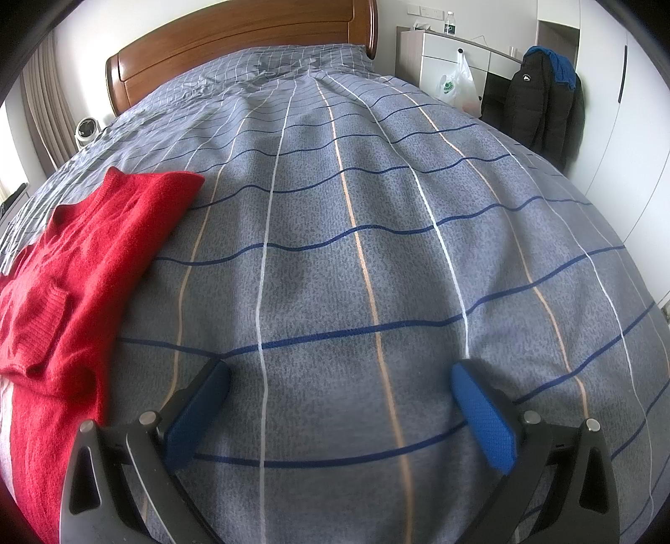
Operator: The spot at x=173, y=352 or the spot at x=336, y=124: which one is farther away from the camera?
Robot: The spot at x=336, y=124 is farther.
Operator: What's the depth of the spot at x=361, y=101 in this frame? Round it.
Robot: The spot at x=361, y=101 sits about 26 centimetres away.
Operator: Give me the range from the camera to the spot at x=407, y=452. Round it.
Robot: That's 7 centimetres.
Operator: Quick one: depth of the spot at x=487, y=347? Round it.
Robot: Around 9 centimetres.
Operator: What distance separates the spot at x=262, y=172 from the camera? Round it.
Robot: 17 centimetres from the camera.
Operator: Could you estimate how far the spot at x=266, y=117 is from the camera? Round it.
Robot: It's about 25 centimetres away.
Operator: What's the as-the-crow-flies distance from the spot at x=487, y=347 to the spot at x=173, y=352? Round it.
Robot: Around 13 centimetres.
